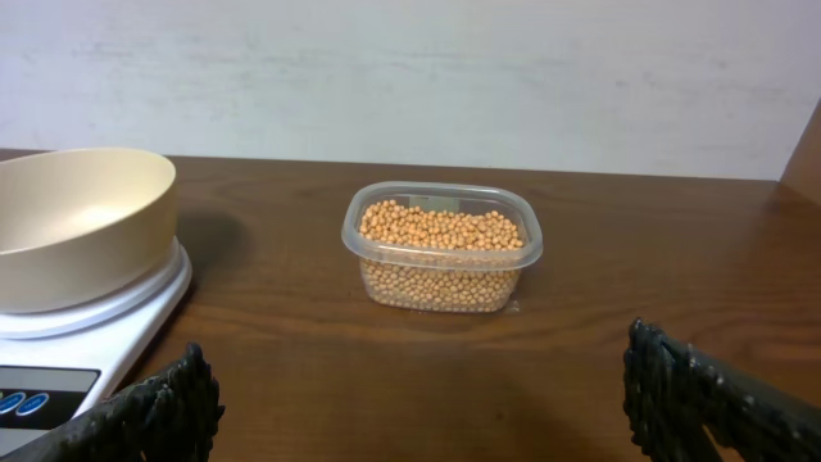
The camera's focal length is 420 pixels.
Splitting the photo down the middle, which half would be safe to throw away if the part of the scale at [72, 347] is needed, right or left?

right

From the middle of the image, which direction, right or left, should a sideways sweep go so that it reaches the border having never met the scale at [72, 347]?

right

